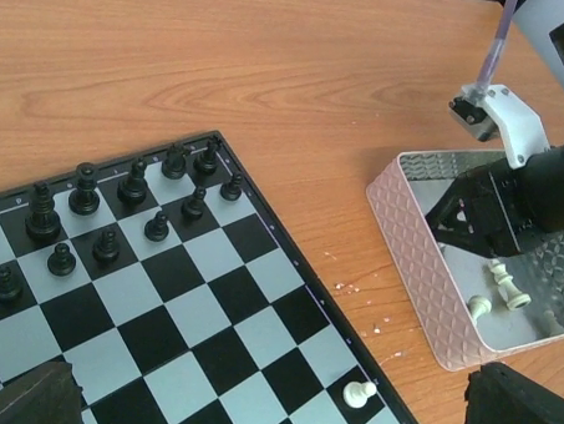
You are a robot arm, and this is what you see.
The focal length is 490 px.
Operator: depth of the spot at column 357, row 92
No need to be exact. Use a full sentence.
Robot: The spot at column 357, row 92 is at a depth of 20 inches.
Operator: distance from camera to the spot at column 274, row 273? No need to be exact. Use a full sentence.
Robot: The spot at column 274, row 273 appears at a camera distance of 13 inches.
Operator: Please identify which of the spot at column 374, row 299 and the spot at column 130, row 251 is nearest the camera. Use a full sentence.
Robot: Of the spot at column 374, row 299 and the spot at column 130, row 251, the shallower in depth is the spot at column 130, row 251.
